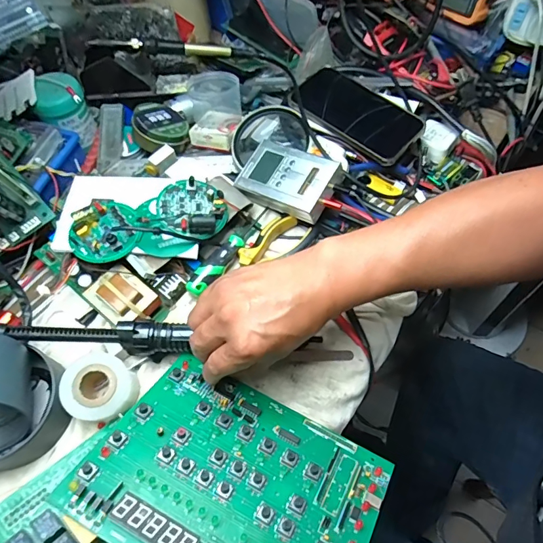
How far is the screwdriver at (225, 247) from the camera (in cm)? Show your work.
Opposite edges: (186, 289), (265, 210)
Physical size across the line of sight ≈ 12.1 cm
Size in the image = √((265 - 186)² + (289 - 210)²) = 112 px
Focal length ≈ 420 px
Distance from the camera = focal length × physical size / size in the image = 420 × 12.1 / 112 = 45.4 cm
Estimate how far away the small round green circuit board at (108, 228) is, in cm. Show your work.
Opposite edges: (68, 234), (140, 234)
Physical size across the line of sight ≈ 7.3 cm
Size in the image = 140 - 68 = 72 px
Distance from the camera = focal length × physical size / size in the image = 420 × 7.3 / 72 = 42.6 cm
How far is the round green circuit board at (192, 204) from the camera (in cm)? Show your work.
Opposite edges: (155, 208), (227, 208)
Physical size across the line of sight ≈ 7.5 cm
Size in the image = 227 - 155 = 72 px
Distance from the camera = focal length × physical size / size in the image = 420 × 7.5 / 72 = 43.8 cm
